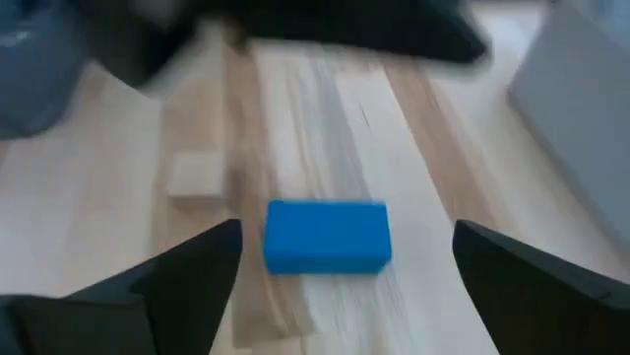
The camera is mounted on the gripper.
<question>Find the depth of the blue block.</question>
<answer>about 0.149 metres</answer>
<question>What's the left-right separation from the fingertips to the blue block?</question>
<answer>0.007 metres to the left</answer>
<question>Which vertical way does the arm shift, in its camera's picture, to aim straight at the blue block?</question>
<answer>down</answer>
